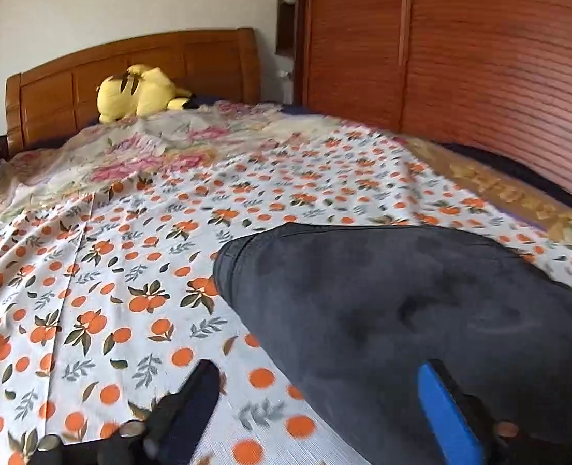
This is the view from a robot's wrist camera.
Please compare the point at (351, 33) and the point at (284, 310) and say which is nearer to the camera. The point at (284, 310) is nearer.
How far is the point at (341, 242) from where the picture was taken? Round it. The depth is 24 cm.
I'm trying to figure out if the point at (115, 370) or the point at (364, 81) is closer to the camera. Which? The point at (115, 370) is closest.
